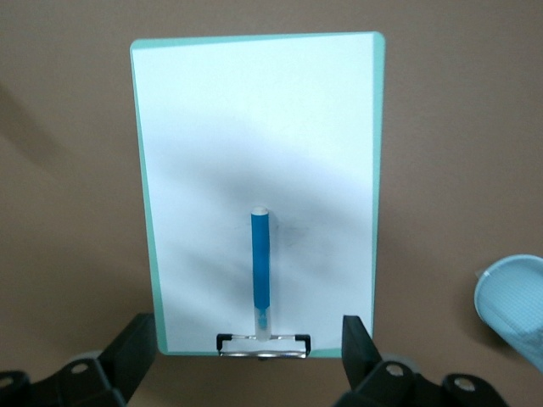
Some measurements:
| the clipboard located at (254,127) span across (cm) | 22.3 |
